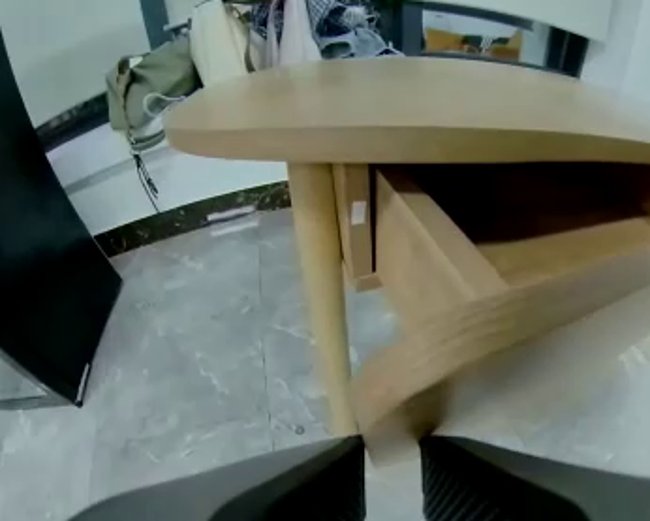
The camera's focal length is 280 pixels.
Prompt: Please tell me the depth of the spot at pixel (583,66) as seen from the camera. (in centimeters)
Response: about 86.5cm

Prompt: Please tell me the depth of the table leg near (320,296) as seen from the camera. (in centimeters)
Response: about 25.1cm

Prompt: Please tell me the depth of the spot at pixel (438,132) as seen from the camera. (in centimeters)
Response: about 10.4cm

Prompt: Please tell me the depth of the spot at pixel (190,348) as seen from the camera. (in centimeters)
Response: about 58.1cm

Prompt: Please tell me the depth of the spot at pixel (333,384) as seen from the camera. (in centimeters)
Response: about 32.2cm

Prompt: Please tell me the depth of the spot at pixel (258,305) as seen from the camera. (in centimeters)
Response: about 64.7cm

